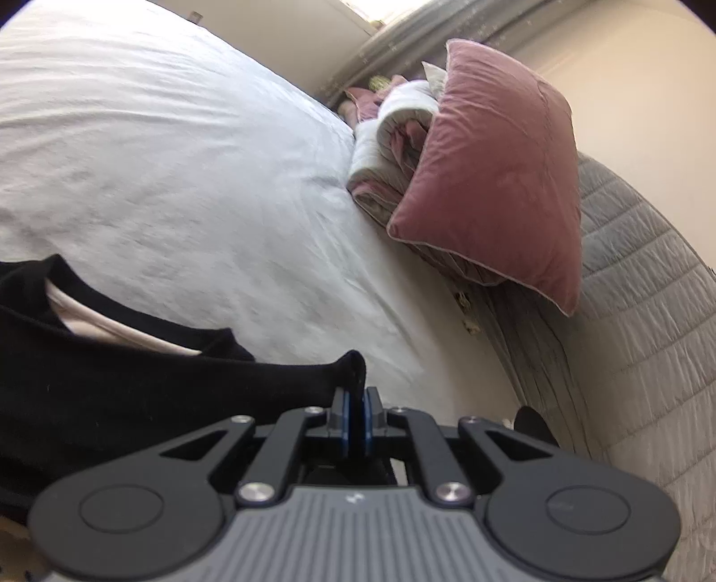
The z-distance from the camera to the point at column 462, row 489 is 6.2 centimeters.
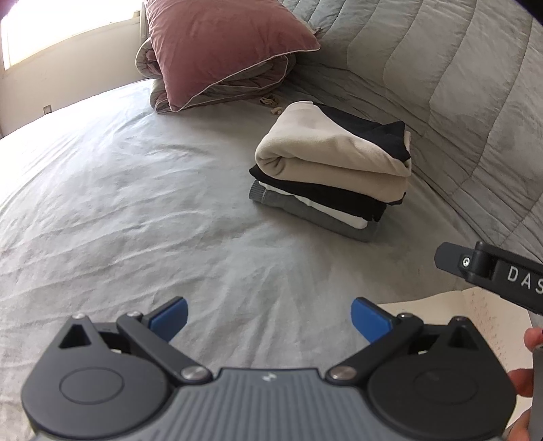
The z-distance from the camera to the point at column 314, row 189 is 31.0 centimeters.
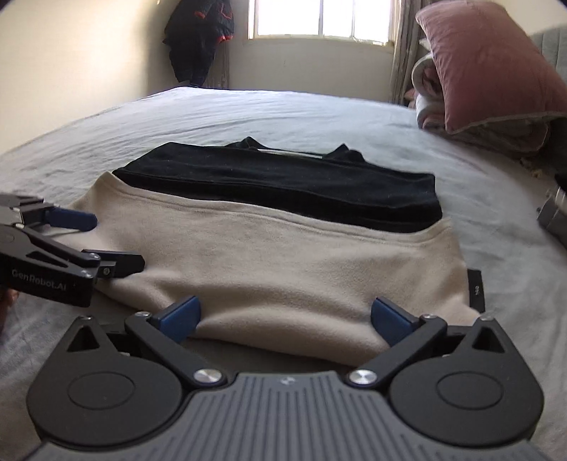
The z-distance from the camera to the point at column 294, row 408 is 4.6 centimeters.
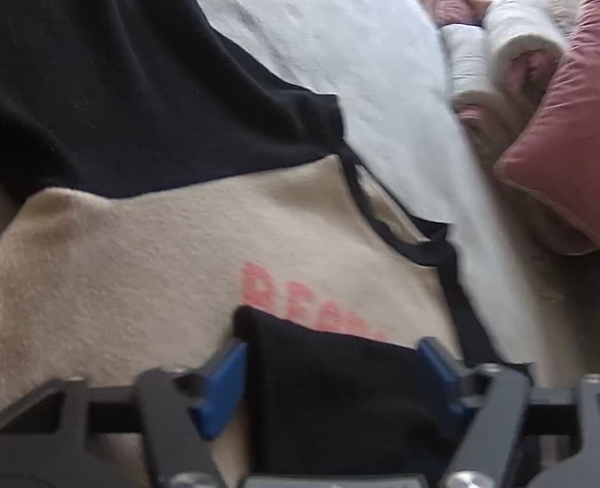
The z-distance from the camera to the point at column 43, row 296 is 10.9 centimeters.
